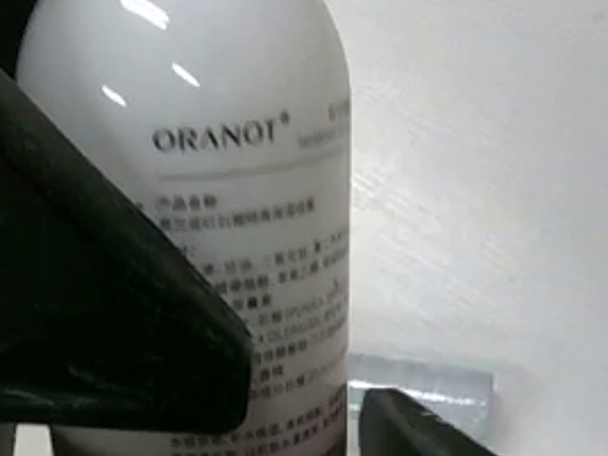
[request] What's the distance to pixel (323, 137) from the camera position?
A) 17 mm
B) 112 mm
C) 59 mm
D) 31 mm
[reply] B
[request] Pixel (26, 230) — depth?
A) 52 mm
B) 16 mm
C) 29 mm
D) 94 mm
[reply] D
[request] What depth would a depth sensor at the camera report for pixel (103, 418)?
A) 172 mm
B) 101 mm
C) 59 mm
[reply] B
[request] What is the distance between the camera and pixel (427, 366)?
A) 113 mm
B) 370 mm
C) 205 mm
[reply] B
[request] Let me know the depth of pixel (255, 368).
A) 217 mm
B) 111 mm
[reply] B
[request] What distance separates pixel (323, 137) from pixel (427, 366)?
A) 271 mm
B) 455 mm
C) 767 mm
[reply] A
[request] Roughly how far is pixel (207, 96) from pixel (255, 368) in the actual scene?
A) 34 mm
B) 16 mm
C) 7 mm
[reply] A
